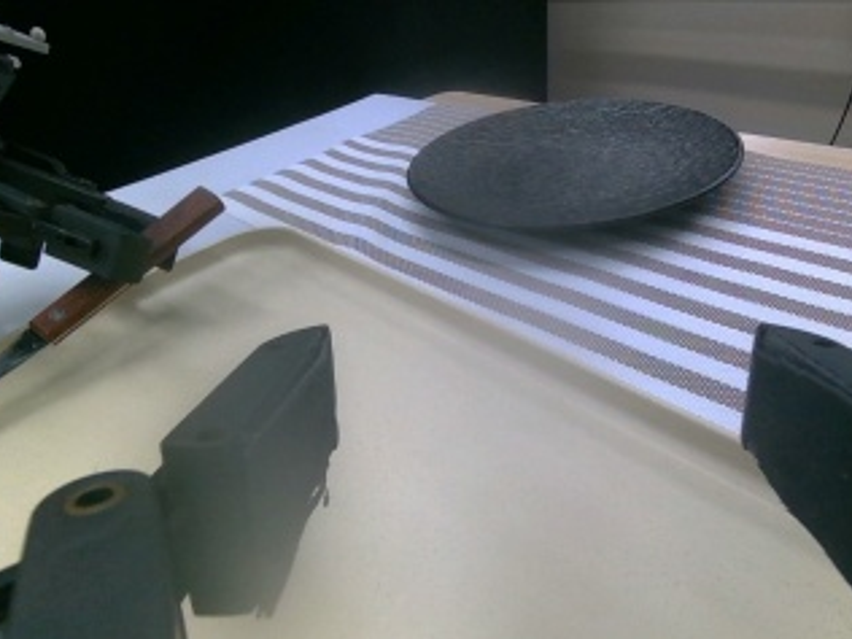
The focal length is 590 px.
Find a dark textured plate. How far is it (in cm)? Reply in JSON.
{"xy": [586, 163], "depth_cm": 39.0}
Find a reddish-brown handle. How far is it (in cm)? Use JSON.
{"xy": [82, 303], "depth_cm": 26.9}
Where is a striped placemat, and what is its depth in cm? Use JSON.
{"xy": [847, 254], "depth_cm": 28.1}
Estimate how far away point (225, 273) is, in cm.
33.6
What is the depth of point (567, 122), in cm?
43.8
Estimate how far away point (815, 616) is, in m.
0.15
